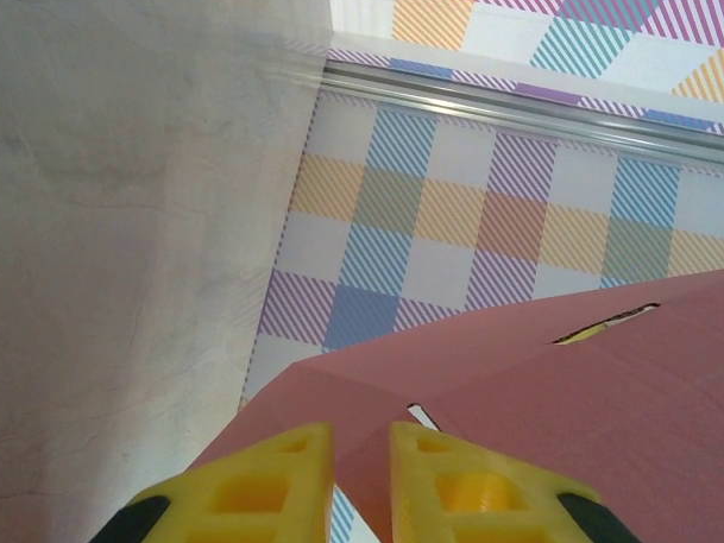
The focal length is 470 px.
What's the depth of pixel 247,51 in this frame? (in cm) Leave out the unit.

34.0

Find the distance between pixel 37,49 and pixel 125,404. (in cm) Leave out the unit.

19.4

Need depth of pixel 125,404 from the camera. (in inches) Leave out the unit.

10.7

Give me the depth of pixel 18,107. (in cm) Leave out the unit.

15.3

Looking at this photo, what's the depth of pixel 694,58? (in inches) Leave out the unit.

20.4

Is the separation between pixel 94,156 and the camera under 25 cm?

Yep.

